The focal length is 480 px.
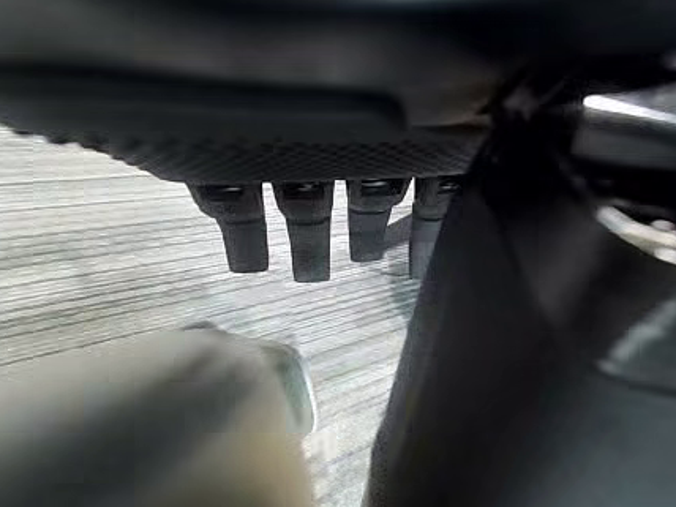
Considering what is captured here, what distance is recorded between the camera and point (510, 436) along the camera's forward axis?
0.062m

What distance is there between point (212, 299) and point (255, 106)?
54.0 centimetres

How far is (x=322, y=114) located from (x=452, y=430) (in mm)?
48

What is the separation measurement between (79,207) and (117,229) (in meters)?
0.044

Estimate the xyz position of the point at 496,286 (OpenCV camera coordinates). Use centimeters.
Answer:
(2.0, 0.4, 6.0)

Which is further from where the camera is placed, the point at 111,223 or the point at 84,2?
the point at 111,223

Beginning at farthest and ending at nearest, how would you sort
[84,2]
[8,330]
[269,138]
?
[8,330], [269,138], [84,2]

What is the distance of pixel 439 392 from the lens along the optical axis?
71mm

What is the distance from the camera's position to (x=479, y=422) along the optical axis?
65 mm

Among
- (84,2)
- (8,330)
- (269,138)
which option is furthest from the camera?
(8,330)

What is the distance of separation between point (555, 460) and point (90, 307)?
544 millimetres

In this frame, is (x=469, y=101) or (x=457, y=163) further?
(x=457, y=163)

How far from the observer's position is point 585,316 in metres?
0.052

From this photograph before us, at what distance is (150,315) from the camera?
54.6 centimetres

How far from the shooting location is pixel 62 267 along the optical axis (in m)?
0.515

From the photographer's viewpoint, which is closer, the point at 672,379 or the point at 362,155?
the point at 672,379

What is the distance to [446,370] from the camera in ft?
0.229

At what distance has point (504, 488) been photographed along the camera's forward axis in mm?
64

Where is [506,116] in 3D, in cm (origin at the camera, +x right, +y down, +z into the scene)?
(2.2, -1.8, 6.2)

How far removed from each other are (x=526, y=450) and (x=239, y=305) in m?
0.548

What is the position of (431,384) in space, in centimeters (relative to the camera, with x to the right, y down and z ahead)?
(1.4, 2.0, 7.3)

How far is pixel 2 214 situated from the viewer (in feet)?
1.628

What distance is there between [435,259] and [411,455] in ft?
0.103
